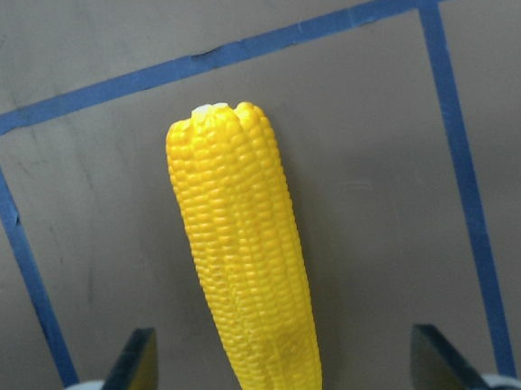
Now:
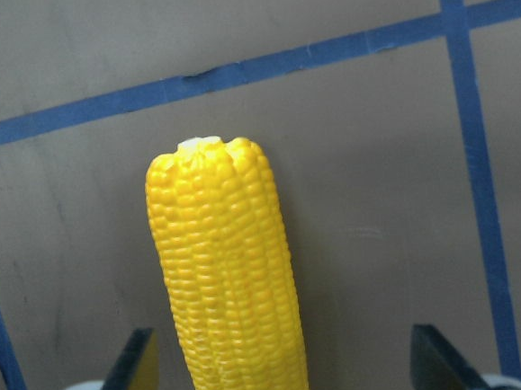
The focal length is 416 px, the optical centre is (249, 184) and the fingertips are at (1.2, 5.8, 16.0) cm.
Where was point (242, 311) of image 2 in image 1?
[253, 247]
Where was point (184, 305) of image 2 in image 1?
[203, 247]
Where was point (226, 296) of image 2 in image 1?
[239, 234]
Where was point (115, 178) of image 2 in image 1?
[137, 148]
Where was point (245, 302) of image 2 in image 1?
[255, 239]
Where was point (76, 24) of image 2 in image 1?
[98, 15]
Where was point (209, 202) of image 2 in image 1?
[221, 154]
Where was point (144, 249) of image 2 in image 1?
[164, 209]
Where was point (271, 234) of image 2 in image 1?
[274, 181]
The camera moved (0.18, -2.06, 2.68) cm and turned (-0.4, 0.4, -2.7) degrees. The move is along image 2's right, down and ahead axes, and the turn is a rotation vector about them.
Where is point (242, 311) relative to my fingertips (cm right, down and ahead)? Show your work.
Match in image 1: (253, 247)
Lens distortion: small
Without the rotation = (253, 247) rotated by (0.4, -0.4, 2.7) degrees = (247, 244)
Parallax in y = 244 - 311 = -67 px
Pixels from centre = 244 - 184 = 60 px
Depth = (focal length · move down - pixels from centre · move ahead) / parallax = (416 · (-2.06) - 60 · 2.68) / (-67) = (-856.96 - 160.8) / (-67) = -1017.76 / (-67) = 15.2 cm
Right of the camera = (x - centre x) · depth / focal length = (242 - 249) · 15.2 / 416 = -0.3 cm
Down from the camera = (y - centre y) · depth / focal length = (311 - 184) · 15.2 / 416 = 4.6 cm
From the fingertips = (right, down, depth) - fingertips = (-0.3, 4.6, 15.2) - (1.2, 5.8, 16.0) = (-1.5, -1.2, -0.8) cm
Between the fingers? maybe
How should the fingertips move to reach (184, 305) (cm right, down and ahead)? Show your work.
Match in image 1: (203, 247)
Lens distortion: small
Without the rotation = (203, 247) rotated by (0.4, -0.4, 2.7) degrees = (197, 242)
Parallax in y = 242 - 305 = -63 px
Pixels from centre = 242 - 184 = 58 px
Depth = (focal length · move down - pixels from centre · move ahead) / parallax = (416 · (-2.06) - 58 · 2.68) / (-63) = (-856.96 - 155.44) / (-63) = -1012.4 / (-63) = 16.1 cm
Right of the camera = (x - centre x) · depth / focal length = (184 - 249) · 16.1 / 416 = -2.5 cm
Down from the camera = (y - centre y) · depth / focal length = (305 - 184) · 16.1 / 416 = 4.7 cm
From the fingertips = (right, down, depth) - fingertips = (-2.5, 4.7, 16.1) - (1.2, 5.8, 16.0) = (-3.7, -1.1, 0.1) cm
Between the fingers? maybe
